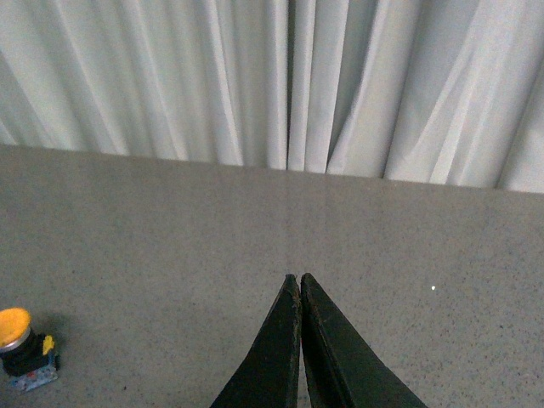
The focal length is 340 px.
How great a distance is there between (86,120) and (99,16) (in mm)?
217

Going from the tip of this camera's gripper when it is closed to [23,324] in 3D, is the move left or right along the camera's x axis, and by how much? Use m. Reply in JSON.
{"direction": "left", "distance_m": 0.215}

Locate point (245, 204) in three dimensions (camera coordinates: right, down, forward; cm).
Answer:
(-4.4, -0.6, 55.4)

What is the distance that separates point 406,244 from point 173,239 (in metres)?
0.32

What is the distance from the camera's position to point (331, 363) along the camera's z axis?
6.6 cm

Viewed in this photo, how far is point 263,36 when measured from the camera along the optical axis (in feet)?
1.71

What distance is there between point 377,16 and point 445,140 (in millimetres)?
215

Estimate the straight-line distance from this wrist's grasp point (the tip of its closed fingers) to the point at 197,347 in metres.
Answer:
0.28

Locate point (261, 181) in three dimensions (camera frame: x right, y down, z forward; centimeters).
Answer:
(-2.0, -4.8, 61.8)

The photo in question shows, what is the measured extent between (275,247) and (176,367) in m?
0.20

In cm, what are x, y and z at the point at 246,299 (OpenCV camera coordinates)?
(-3.0, 10.5, 38.7)

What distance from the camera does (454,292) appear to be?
38.7 cm

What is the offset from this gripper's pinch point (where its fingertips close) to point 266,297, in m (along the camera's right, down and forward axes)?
(-0.015, 0.081, 0.289)

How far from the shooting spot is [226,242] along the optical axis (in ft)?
1.55

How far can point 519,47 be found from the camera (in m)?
0.46

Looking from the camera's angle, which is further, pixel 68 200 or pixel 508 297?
pixel 68 200

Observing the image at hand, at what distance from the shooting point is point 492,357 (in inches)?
12.62

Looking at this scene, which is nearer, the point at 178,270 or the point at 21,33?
the point at 178,270

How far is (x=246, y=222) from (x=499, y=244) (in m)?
0.35

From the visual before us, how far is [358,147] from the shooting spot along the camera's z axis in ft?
1.95

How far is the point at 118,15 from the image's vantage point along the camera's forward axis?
0.56m

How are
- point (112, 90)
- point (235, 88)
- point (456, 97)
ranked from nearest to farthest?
1. point (456, 97)
2. point (235, 88)
3. point (112, 90)

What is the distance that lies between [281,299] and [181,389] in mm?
273

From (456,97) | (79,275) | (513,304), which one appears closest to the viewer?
(513,304)

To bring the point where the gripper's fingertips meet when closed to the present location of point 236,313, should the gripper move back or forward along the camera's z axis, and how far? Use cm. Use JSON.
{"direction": "forward", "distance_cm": 27.1}

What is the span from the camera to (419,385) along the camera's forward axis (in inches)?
11.81

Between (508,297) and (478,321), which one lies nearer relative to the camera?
(478,321)
